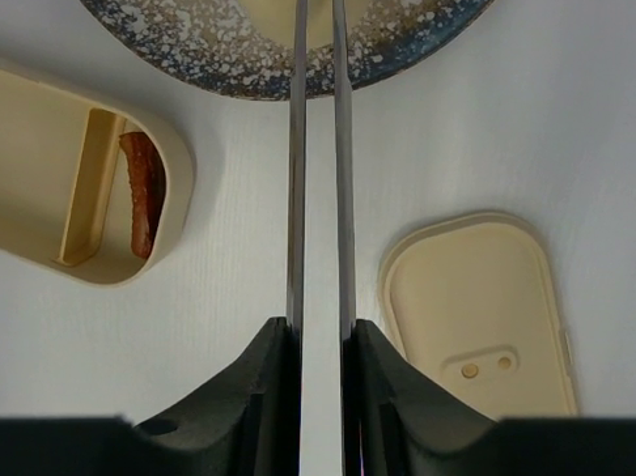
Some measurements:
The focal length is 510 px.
depth from camera for point column 249, row 37
In millimetres, please. Digits only.
Answer: 283
Depth to point column 216, row 149, please. In millimetres, please. Digits only.
Answer: 308
What distance is point column 488, row 130 from the camera at? In millimetres, please. Digits only.
Answer: 284
